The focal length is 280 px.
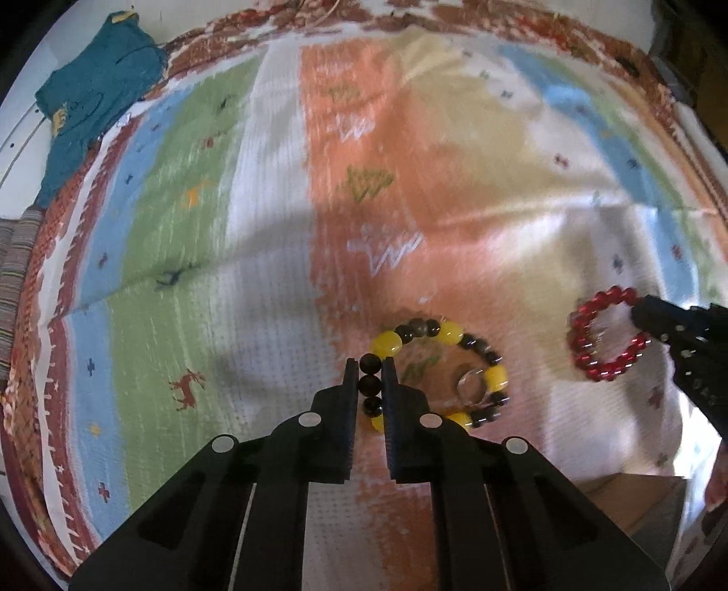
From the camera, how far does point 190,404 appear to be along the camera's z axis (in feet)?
0.46

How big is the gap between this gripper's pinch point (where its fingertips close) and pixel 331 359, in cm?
2.5

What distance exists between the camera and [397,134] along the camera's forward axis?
0.21 m

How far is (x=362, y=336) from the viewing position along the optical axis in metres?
0.15

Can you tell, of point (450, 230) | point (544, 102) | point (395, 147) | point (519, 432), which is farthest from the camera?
point (544, 102)

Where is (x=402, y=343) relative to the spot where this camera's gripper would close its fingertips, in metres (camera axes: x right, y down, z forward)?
(0.018, -0.013, 0.012)

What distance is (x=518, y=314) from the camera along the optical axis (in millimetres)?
156

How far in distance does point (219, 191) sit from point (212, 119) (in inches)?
5.54

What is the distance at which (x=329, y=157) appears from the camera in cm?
20.0

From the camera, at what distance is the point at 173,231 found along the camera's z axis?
181 millimetres

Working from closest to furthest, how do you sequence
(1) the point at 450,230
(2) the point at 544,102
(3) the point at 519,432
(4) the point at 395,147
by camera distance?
(3) the point at 519,432 < (1) the point at 450,230 < (4) the point at 395,147 < (2) the point at 544,102

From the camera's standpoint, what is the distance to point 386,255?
158 mm

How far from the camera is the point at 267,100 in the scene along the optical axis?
0.766 ft

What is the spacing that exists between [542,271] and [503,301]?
0.132 ft

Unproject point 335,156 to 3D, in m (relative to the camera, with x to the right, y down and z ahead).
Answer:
(-0.027, -0.114, 0.200)

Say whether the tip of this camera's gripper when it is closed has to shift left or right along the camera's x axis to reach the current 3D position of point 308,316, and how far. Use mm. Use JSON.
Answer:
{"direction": "left", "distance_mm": 34}

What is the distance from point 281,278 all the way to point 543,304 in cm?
16.3

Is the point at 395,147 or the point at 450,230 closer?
the point at 450,230

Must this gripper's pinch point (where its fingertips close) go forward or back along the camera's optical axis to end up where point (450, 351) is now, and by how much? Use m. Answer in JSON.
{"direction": "forward", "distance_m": 0.020}

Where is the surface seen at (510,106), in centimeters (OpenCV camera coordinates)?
(15.4, -21.1, 22.1)

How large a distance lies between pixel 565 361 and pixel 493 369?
56mm

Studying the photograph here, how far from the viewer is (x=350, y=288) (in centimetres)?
15.8

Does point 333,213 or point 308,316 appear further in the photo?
point 333,213

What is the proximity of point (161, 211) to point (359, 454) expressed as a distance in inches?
9.79

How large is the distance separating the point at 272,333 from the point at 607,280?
23.9 cm

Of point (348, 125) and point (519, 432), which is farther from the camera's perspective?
point (348, 125)

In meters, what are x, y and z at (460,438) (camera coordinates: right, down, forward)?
(0.025, 0.038, 0.066)
